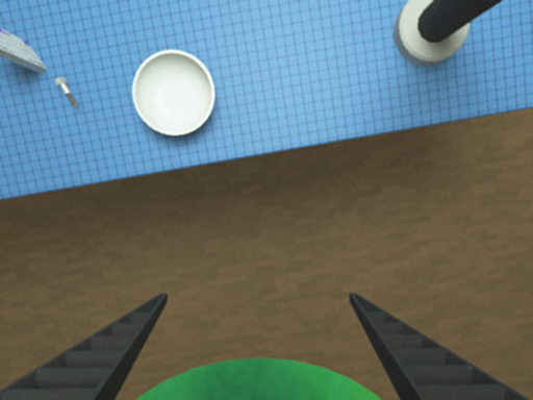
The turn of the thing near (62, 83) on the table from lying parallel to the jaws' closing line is 61 deg.
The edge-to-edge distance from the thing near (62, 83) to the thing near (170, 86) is 9 centimeters.
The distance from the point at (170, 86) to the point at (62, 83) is 14 centimeters.
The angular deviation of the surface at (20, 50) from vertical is 0 deg.
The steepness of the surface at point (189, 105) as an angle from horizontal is 0 deg.
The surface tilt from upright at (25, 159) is 90 deg.
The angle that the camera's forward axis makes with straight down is 7 deg.
